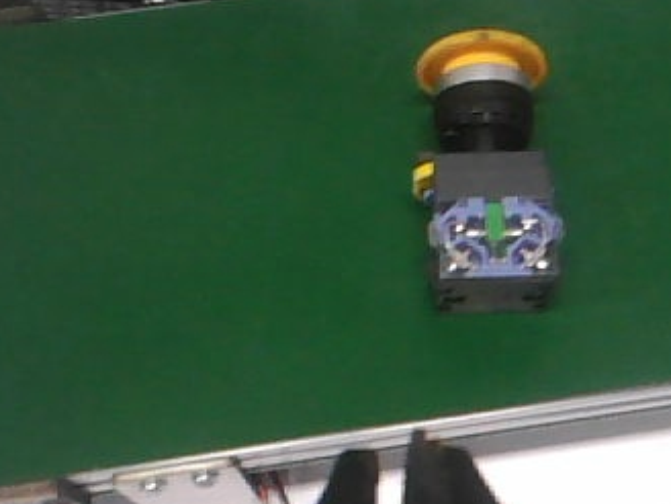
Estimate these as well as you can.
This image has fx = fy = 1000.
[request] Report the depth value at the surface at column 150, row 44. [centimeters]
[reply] 32.5 cm
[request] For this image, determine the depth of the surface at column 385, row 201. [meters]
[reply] 0.301 m
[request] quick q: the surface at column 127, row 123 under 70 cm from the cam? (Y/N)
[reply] Y
